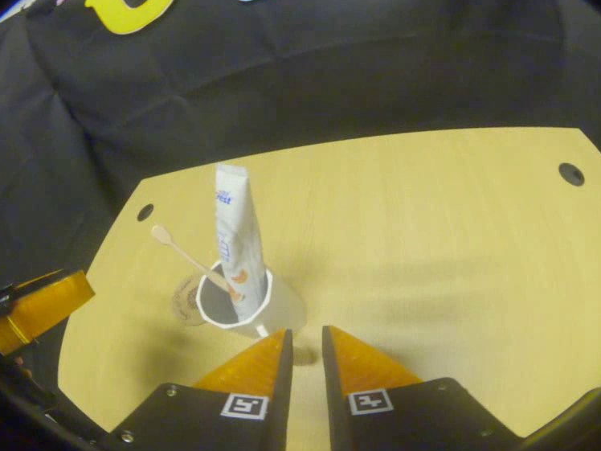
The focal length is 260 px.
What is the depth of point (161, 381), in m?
0.25
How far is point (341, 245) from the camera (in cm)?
33.3
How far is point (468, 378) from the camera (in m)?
0.16
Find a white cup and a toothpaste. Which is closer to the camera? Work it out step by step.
White cup: pixel (279, 313), depth ≈ 21.6 cm
Toothpaste: pixel (239, 247), depth ≈ 18.6 cm
Depths: 18.6 < 21.6
Answer: toothpaste
